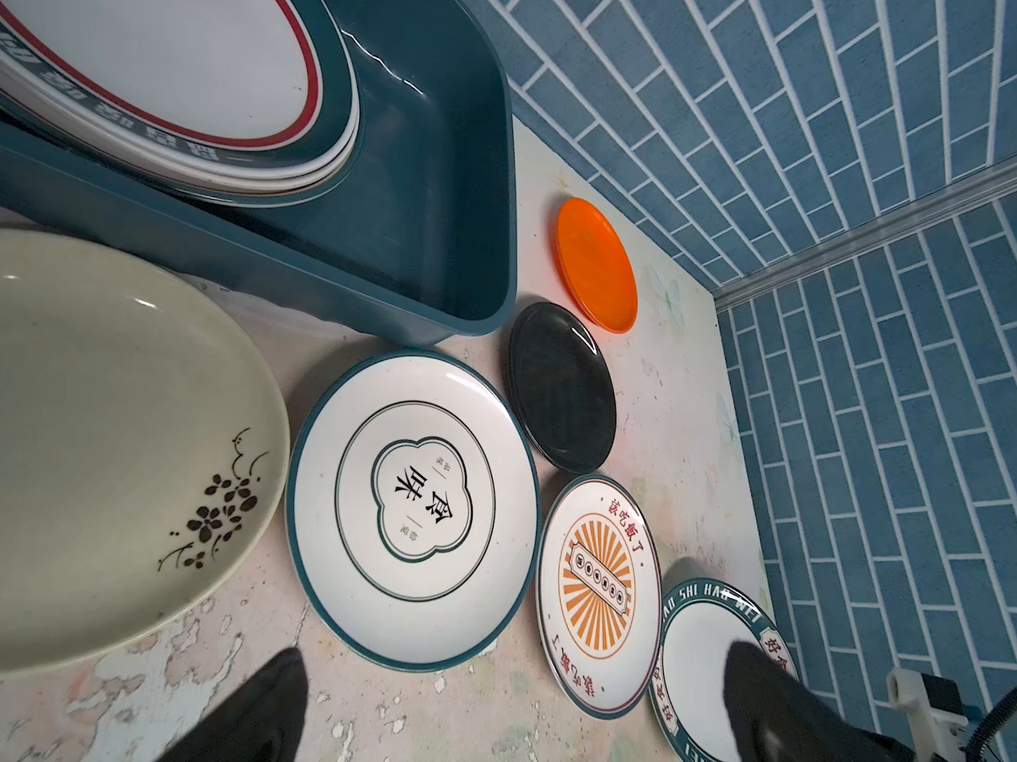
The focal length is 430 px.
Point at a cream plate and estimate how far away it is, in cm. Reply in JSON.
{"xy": [104, 419], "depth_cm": 17.8}
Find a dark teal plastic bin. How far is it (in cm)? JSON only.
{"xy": [392, 258], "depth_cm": 30.1}
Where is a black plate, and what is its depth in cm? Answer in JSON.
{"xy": [561, 392], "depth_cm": 40.3}
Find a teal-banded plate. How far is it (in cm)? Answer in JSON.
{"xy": [714, 617], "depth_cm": 49.7}
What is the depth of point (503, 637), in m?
0.307
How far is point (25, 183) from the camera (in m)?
0.142
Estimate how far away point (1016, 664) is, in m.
0.541
